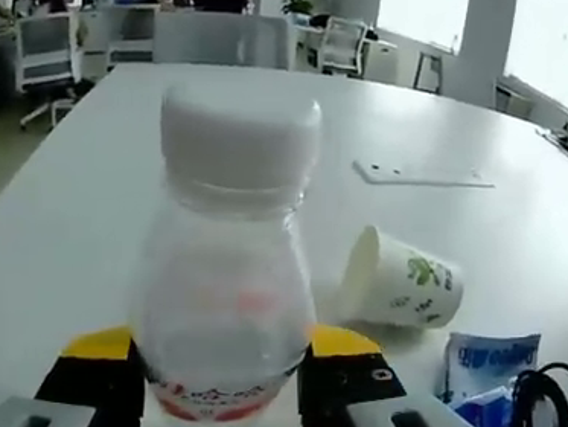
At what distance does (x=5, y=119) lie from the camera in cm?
191.8

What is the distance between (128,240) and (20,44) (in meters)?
2.28

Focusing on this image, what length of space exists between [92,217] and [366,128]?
1.559 feet

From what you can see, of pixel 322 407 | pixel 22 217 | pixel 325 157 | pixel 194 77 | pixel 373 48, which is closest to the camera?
pixel 322 407

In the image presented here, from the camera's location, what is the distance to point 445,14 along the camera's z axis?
274.3 centimetres

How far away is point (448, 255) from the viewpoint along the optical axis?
31.0 centimetres

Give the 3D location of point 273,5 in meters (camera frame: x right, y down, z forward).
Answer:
(-0.036, -3.585, 4.774)

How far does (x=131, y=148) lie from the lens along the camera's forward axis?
0.37 metres

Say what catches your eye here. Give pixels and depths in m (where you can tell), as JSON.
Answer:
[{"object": "black coiled cable", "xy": [547, 426]}, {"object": "paper cup", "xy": [402, 279], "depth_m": 0.196}, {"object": "clear plastic bottle", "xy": [226, 269]}, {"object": "blue packet", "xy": [488, 369]}]

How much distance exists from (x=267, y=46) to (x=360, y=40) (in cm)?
252.1

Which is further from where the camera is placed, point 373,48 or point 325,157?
point 373,48

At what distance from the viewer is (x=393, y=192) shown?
15.42 inches

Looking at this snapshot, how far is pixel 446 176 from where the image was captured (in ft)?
1.53

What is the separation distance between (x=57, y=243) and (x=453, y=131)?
0.79 meters

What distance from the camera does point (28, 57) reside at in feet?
4.83

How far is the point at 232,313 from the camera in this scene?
6.8cm

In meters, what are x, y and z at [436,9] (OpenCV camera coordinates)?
(1.885, -2.215, 2.859)

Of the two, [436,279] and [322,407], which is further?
[436,279]
